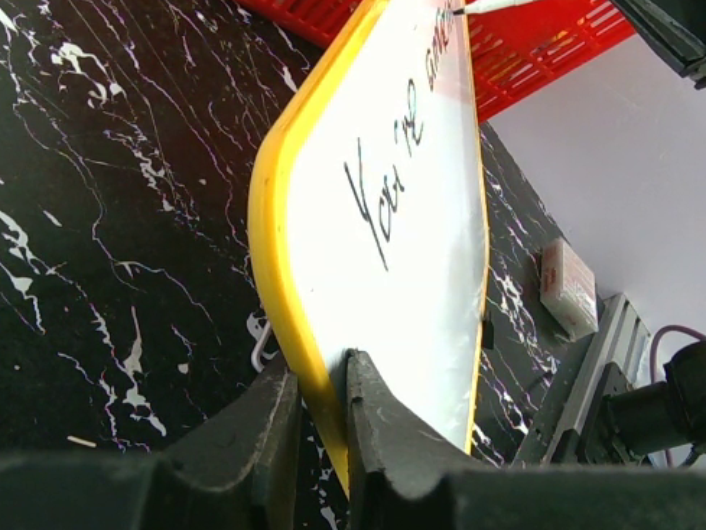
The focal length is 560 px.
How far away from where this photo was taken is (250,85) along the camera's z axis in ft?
1.412

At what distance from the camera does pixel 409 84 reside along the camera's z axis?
0.726ft

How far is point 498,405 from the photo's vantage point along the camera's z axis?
460 millimetres

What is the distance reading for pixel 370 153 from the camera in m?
0.169

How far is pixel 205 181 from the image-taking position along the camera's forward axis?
1.136 feet

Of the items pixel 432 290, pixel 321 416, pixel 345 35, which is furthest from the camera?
pixel 432 290

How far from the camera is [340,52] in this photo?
14.7cm

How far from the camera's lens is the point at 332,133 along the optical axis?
140 millimetres

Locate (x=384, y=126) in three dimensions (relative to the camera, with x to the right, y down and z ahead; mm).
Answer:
(10, -45, 186)

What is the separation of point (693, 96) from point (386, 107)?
674 millimetres

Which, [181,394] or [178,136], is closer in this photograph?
[181,394]

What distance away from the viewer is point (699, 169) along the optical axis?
28.68 inches

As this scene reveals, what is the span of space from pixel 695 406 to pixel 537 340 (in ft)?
0.473

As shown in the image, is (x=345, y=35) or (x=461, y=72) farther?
(x=461, y=72)

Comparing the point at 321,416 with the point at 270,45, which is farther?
the point at 270,45

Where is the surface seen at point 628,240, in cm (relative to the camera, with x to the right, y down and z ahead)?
(38.0, -3.3, 79.4)

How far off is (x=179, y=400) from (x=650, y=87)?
0.709 m

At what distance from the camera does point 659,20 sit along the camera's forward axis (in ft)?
1.016

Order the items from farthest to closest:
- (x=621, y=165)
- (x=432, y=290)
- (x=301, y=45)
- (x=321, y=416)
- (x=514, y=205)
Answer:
(x=621, y=165)
(x=514, y=205)
(x=301, y=45)
(x=432, y=290)
(x=321, y=416)

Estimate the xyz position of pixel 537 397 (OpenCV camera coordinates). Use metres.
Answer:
(0.168, 0.121, 0.514)

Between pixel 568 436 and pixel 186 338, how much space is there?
0.381 metres

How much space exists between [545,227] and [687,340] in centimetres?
27.4

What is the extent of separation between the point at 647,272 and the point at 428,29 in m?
0.666
